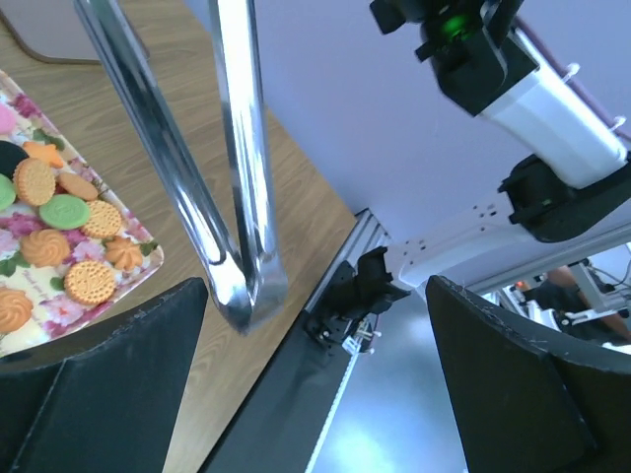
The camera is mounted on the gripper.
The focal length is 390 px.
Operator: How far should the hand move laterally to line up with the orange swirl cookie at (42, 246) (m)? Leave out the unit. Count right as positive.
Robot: -0.274
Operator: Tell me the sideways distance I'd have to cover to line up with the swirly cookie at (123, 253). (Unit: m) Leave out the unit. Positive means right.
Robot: -0.222
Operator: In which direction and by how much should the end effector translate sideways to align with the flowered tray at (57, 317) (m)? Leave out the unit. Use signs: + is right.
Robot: -0.256
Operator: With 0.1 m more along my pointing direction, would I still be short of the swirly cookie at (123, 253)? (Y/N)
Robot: Y
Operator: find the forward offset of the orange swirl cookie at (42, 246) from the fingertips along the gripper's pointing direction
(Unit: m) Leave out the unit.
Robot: 0.157
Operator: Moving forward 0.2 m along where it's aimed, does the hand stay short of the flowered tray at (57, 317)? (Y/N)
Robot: N
